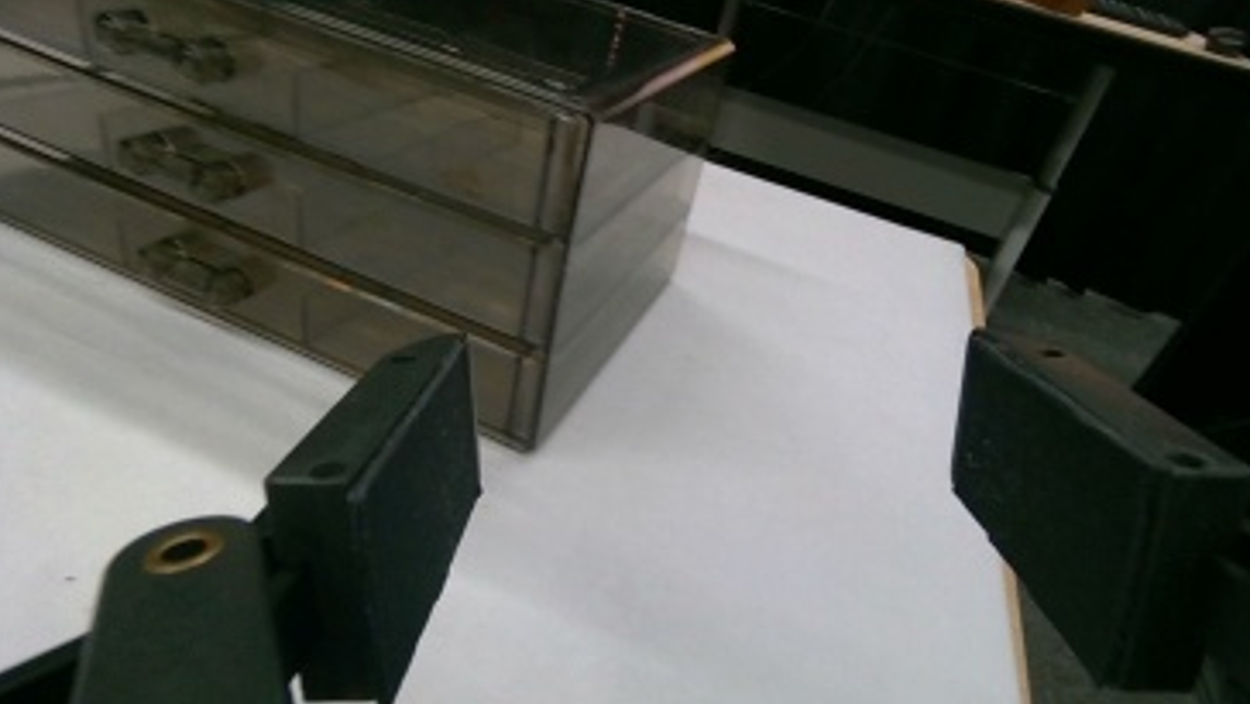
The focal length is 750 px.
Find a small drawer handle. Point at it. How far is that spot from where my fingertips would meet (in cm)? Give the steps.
Where the fingertips would meet: pixel (713, 369), depth ≈ 11.2 cm
Small drawer handle: pixel (218, 173), depth ≈ 20.5 cm
Forward = object depth − fingertip depth = 20.5 − 11.2 = 9.3 cm
Right of the fingertips ≈ -12.9 cm
Down from the fingertips ≈ -4.9 cm
Straight-line distance = √(forward² + right² + down²) = √(9.3² + (-12.9)² + (-4.9)²) = 16.6 cm
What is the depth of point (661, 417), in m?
0.250
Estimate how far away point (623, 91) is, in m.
0.183
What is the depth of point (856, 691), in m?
0.178
